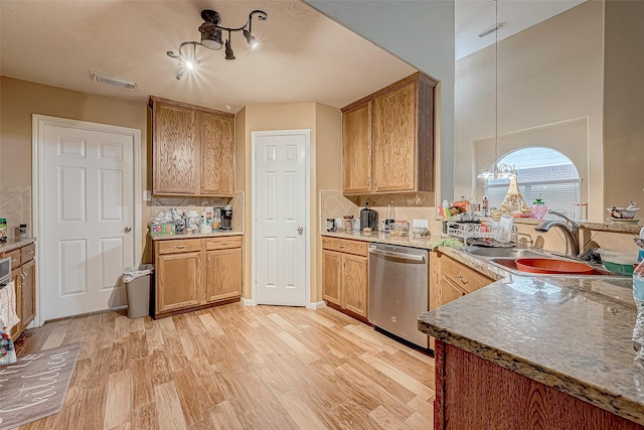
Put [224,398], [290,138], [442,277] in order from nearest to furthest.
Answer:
[224,398] < [442,277] < [290,138]

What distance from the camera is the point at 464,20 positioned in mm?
3729

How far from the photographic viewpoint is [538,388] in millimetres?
556

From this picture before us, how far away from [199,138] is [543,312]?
3664 mm

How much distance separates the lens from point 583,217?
2.60 metres

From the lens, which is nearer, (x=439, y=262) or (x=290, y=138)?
(x=439, y=262)

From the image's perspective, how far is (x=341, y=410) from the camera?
5.48 feet

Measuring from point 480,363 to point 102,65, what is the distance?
3384 millimetres

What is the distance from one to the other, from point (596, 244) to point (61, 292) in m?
4.53

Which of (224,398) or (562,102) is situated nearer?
(224,398)

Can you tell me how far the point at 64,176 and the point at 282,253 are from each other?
7.99 feet

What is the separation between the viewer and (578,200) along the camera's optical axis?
3.72 meters

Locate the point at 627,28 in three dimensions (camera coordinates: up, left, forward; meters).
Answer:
(1.52, -2.49, 2.30)

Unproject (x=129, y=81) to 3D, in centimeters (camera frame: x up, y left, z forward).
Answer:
(132, 190, 279)

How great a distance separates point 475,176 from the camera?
4.78 meters

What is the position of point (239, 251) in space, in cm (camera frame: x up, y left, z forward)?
(-45, 101, 349)

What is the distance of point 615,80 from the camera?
7.97 ft

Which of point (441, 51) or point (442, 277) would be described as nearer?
point (442, 277)

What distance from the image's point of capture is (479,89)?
185 inches

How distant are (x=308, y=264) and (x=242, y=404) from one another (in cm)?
174

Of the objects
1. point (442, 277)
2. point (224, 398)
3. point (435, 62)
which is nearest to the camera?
point (224, 398)

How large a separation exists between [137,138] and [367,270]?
308cm

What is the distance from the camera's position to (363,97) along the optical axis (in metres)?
3.26
